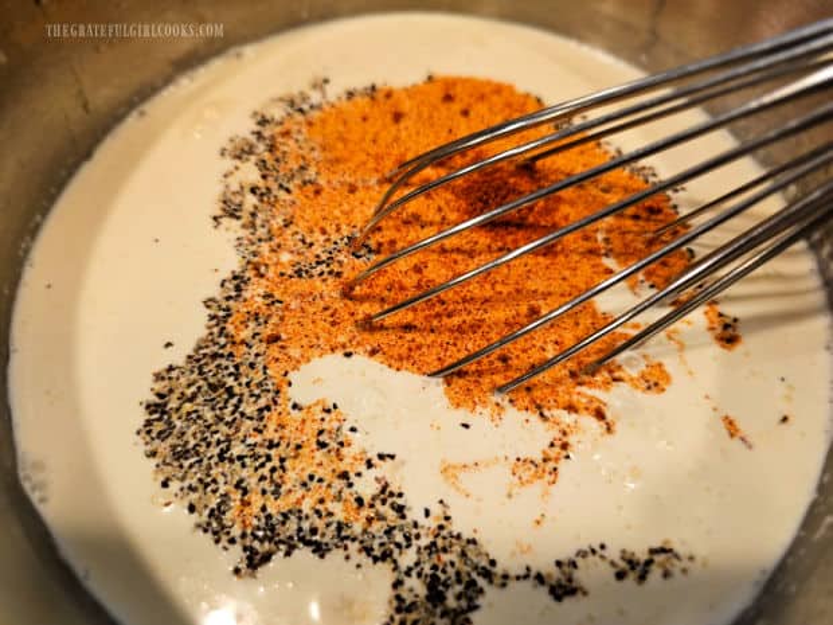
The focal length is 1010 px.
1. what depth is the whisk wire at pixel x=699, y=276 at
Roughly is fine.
227 millimeters
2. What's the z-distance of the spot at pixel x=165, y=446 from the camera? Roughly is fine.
243 millimeters
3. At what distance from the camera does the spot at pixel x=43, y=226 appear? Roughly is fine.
282 millimeters
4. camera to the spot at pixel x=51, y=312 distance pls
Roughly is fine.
265 millimeters
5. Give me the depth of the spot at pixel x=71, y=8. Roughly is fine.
288 millimeters
